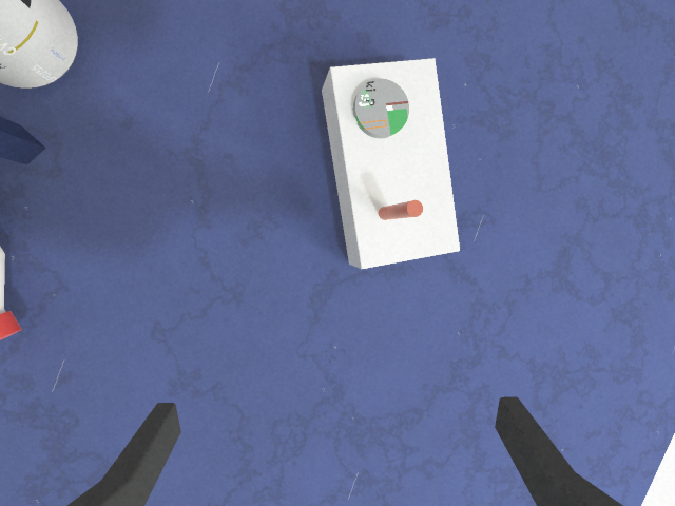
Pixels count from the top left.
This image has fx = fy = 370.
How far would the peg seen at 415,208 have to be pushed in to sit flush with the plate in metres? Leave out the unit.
0.052
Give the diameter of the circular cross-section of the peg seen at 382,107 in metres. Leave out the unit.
0.036
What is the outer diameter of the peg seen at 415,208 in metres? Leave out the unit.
0.009
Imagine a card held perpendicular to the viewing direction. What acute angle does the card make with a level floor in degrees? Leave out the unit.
11
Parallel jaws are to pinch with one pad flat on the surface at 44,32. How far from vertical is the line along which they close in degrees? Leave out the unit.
90
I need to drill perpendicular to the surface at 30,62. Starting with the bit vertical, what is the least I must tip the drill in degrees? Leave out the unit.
90
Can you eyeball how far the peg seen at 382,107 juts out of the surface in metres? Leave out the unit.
0.007
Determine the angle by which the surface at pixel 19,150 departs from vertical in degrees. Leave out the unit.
0
